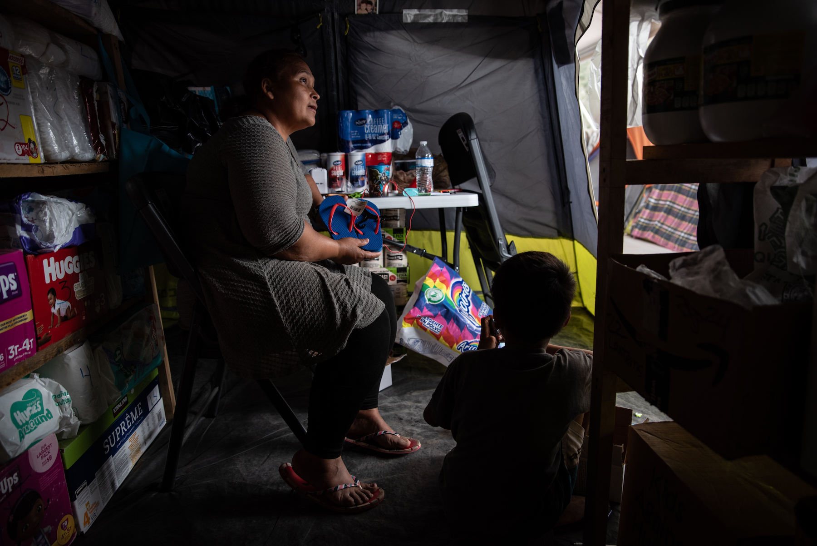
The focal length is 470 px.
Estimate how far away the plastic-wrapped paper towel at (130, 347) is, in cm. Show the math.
Edge pixels: (155, 304), (109, 404)
Actual size ≈ 31.6 cm
Size in the image = sqrt((155 - 109)^2 + (404 - 304)^2) = 110 px
Distance = focal length * actual size / size in the image = 470 * 31.6 / 110 = 135.0 cm
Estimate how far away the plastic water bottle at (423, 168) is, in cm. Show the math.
Edge pixels: (424, 140), (424, 195)
Actual size ≈ 23.5 cm
Size in the image = 195 - 140 = 55 px
Distance = focal length * actual size / size in the image = 470 * 23.5 / 55 = 200.8 cm
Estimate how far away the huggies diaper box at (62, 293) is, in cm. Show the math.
Edge pixels: (29, 254), (42, 349)
Actual size ≈ 22.6 cm
Size in the image = sqrt((42 - 29)^2 + (349 - 254)^2) = 96 px
Distance = focal length * actual size / size in the image = 470 * 22.6 / 96 = 110.6 cm
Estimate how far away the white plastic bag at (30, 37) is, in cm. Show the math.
Edge pixels: (5, 18), (49, 35)
Actual size ≈ 10.7 cm
Size in the image = sqrt((49 - 5)^2 + (35 - 18)^2) = 47 px
Distance = focal length * actual size / size in the image = 470 * 10.7 / 47 = 107.0 cm
